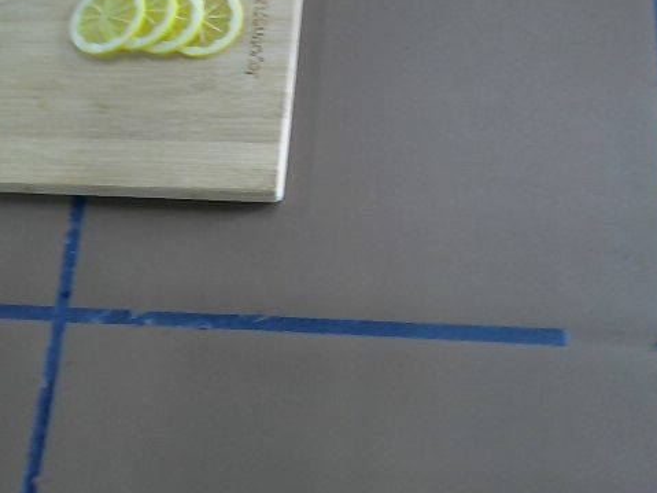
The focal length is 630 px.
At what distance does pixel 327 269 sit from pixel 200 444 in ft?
0.442

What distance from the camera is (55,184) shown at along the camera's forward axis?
1.390 ft

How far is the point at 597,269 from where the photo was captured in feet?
1.335

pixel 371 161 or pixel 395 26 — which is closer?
pixel 371 161

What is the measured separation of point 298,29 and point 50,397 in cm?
30.2

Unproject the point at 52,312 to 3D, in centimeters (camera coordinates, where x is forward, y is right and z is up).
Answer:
(41.5, -18.4, -4.4)

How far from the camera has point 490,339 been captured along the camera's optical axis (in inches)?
15.67

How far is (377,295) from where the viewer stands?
409mm

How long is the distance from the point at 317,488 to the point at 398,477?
0.159ft

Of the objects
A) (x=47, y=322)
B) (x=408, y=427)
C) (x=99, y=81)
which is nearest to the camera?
(x=408, y=427)

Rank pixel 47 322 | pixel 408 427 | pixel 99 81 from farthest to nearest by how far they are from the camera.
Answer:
pixel 99 81, pixel 47 322, pixel 408 427

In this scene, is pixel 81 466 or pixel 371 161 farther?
pixel 371 161

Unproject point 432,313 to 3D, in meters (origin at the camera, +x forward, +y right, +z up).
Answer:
(0.404, 0.066, -0.043)

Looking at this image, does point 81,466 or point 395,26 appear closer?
point 81,466

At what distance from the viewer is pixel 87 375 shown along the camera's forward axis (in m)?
0.402

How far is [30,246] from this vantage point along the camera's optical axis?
0.429 metres

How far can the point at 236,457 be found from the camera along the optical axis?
0.385 metres

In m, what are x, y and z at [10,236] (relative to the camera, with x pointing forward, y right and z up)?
(0.431, -0.221, 0.007)

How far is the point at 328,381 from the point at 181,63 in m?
0.241

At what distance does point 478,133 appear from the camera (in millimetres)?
436

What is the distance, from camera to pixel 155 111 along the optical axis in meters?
0.434

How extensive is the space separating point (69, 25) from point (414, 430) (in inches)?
14.65

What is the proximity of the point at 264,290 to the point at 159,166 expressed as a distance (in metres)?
0.109
